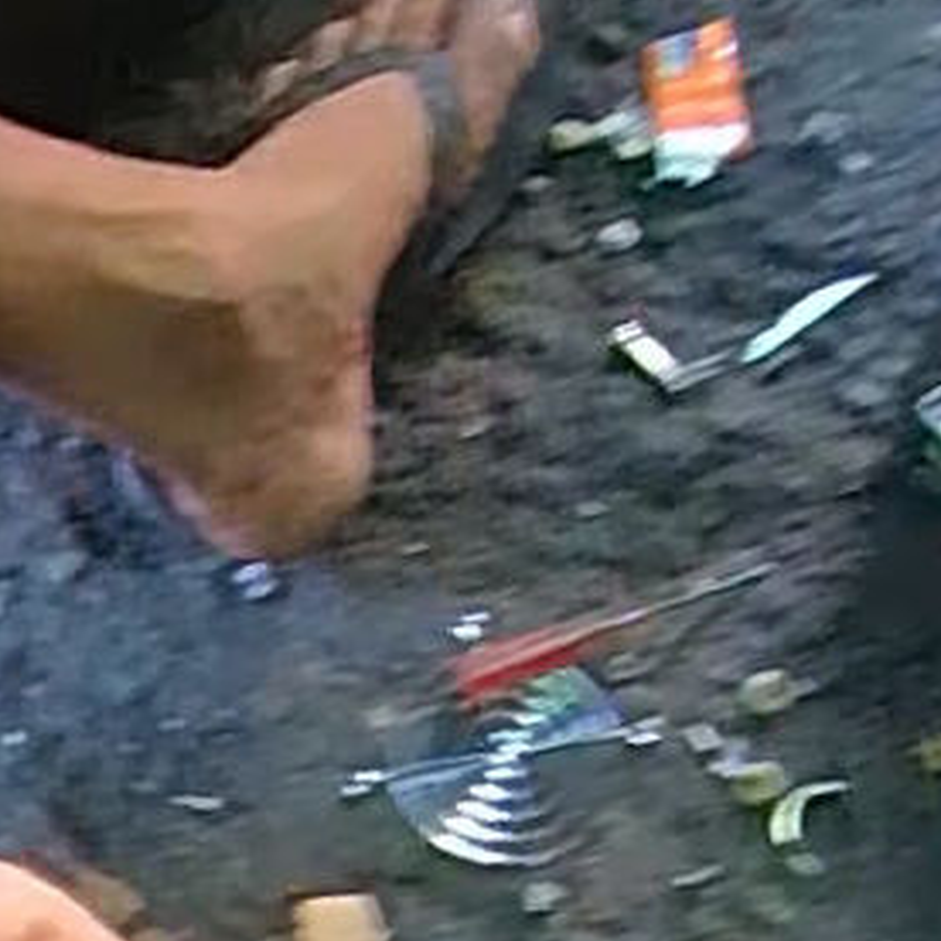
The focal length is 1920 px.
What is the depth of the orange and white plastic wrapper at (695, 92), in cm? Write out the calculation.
Endpoints: (684, 30), (707, 181)
Actual size ≈ 6.0 cm
Size in the image = sqrt((707 - 684)^2 + (181 - 30)^2) = 153 px
Distance = focal length * actual size / size in the image = 1920 * 6.0 / 153 = 75.3 cm
